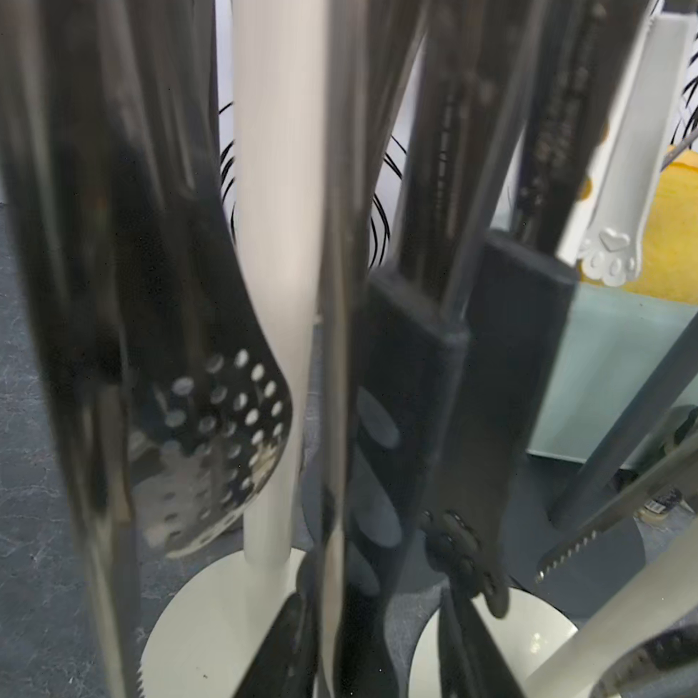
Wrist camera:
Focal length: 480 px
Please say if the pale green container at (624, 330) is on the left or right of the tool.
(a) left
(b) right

b

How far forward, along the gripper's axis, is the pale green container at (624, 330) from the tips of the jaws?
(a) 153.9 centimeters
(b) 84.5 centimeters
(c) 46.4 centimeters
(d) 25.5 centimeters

d

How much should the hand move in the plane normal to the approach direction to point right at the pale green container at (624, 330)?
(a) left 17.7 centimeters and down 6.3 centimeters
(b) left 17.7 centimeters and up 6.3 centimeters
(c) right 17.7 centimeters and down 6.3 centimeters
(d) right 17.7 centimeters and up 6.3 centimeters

c

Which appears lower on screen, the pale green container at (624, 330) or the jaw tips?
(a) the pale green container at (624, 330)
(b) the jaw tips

b

